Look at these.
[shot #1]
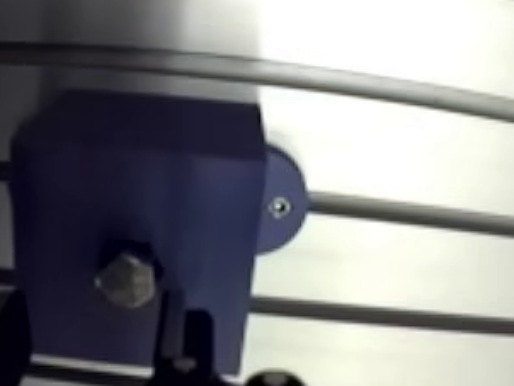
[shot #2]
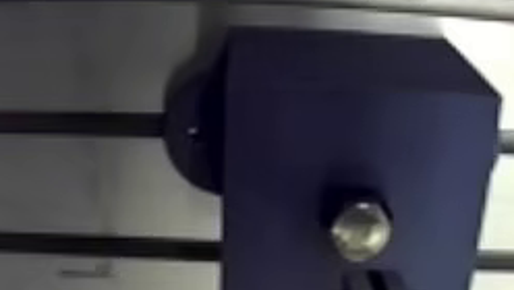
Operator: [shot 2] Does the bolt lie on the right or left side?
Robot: Right
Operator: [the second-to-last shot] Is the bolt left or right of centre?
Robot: Left
